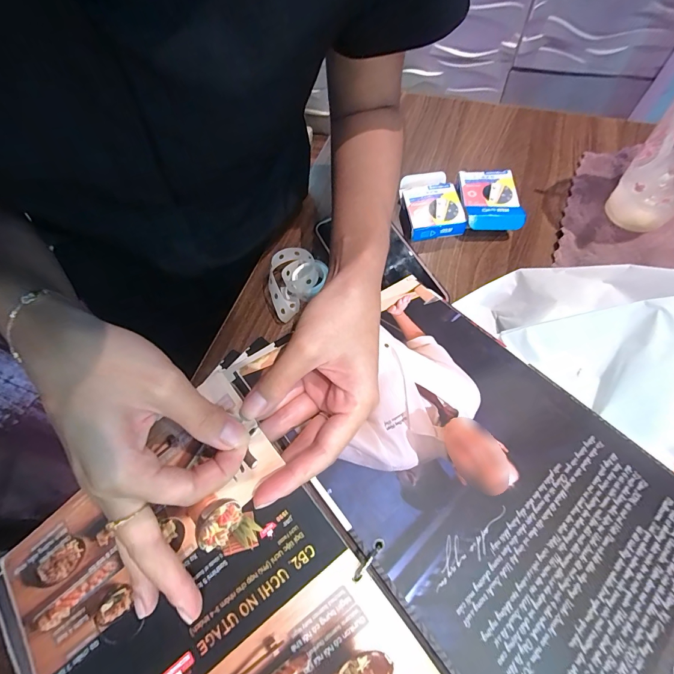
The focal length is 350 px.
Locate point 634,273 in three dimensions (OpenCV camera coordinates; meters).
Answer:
(0.256, -0.055, 0.299)

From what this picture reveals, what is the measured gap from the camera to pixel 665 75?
3.642ft

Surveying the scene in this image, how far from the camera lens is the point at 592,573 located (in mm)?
201

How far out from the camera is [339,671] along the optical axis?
0.18 m

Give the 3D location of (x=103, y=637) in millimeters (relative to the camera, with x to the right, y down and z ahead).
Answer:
(-138, 178, 208)

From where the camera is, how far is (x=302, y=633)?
19.1 cm

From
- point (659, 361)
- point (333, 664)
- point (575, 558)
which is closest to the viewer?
point (333, 664)

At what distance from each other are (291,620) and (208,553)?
0.06 m

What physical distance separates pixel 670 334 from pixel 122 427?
1.126 ft

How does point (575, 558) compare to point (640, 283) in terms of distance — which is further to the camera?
point (640, 283)

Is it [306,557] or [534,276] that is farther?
[534,276]

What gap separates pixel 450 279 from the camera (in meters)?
0.36

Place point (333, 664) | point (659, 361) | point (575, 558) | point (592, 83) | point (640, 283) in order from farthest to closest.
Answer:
point (592, 83), point (640, 283), point (659, 361), point (575, 558), point (333, 664)

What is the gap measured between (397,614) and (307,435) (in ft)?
0.34

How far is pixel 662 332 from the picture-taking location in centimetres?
24.3

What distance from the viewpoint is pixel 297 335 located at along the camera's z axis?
0.21 meters

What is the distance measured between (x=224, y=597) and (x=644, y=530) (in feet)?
0.84

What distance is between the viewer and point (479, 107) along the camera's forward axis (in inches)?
19.17

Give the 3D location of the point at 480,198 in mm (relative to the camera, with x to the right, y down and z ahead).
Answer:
(159, -153, 384)

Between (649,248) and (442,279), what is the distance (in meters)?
0.21

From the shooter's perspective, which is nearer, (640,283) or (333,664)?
(333,664)

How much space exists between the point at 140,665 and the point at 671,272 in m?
0.46

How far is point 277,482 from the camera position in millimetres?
194
